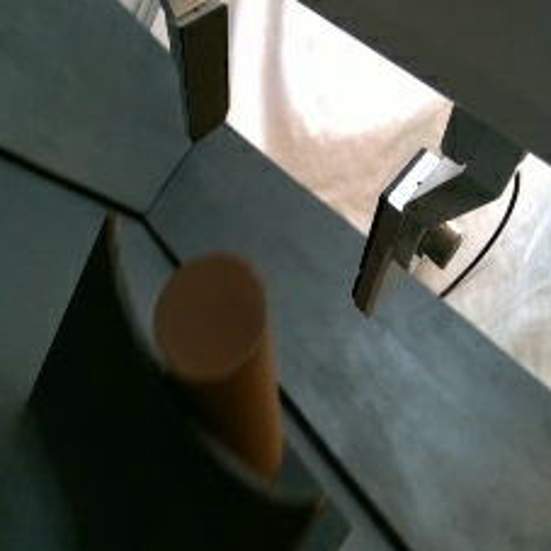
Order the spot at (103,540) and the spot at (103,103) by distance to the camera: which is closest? The spot at (103,540).
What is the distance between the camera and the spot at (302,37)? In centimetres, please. 66.9 cm.
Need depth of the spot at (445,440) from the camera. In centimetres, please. 33.4 cm.
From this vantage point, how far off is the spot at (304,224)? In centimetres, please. 48.3 cm.
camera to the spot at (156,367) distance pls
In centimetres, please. 13.3 cm.
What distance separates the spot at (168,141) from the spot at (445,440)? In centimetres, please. 43.3 cm.
